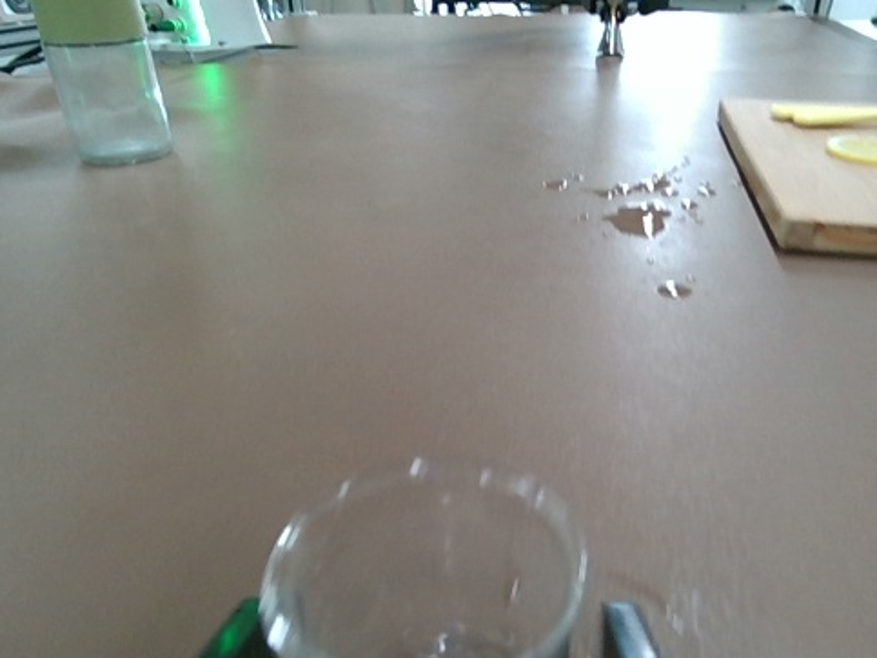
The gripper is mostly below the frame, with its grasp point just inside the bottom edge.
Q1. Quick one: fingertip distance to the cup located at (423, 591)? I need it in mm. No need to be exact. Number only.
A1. 11

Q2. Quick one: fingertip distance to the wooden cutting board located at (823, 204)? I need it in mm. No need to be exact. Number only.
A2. 320

